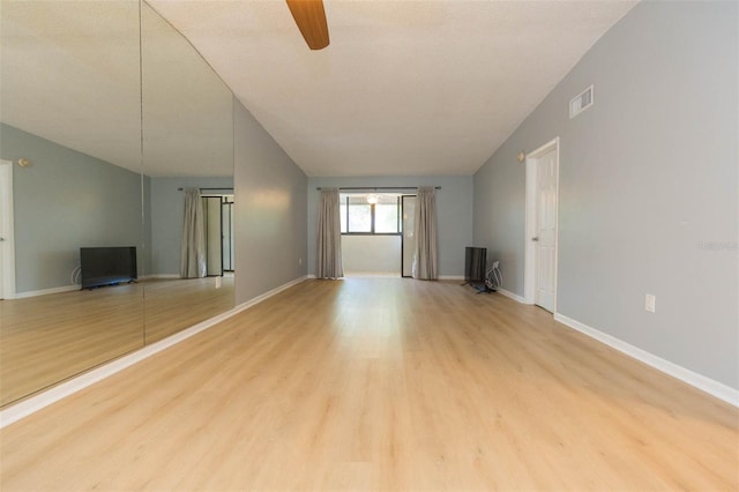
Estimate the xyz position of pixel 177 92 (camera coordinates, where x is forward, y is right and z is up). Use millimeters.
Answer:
(2520, -1677, 1335)

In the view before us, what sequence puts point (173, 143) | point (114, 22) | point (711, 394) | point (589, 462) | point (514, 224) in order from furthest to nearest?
1. point (514, 224)
2. point (173, 143)
3. point (114, 22)
4. point (711, 394)
5. point (589, 462)

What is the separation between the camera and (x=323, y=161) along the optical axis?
5.57 meters

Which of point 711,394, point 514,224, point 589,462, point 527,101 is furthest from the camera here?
point 514,224

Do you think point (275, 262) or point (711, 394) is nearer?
point (711, 394)

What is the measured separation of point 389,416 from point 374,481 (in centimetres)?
38

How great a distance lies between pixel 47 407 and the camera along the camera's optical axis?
1432mm

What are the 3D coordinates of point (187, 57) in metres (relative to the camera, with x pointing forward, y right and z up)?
(2.52, -1.58, 1.64)

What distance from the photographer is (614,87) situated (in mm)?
2242

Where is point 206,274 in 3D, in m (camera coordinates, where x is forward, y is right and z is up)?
(2.96, -1.67, -0.29)

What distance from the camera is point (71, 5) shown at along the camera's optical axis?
178 centimetres

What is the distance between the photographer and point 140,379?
5.69 feet

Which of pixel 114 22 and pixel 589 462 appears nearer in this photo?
pixel 589 462

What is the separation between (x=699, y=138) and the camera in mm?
1646

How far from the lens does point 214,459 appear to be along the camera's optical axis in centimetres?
109

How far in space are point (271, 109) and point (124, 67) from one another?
166 centimetres

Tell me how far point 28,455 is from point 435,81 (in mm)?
3676

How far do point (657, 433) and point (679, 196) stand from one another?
1.38 m

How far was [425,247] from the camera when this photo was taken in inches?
259

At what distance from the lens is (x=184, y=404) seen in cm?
146

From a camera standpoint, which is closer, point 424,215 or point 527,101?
point 527,101

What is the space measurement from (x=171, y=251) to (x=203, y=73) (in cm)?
171

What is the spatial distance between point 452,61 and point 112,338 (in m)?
3.51
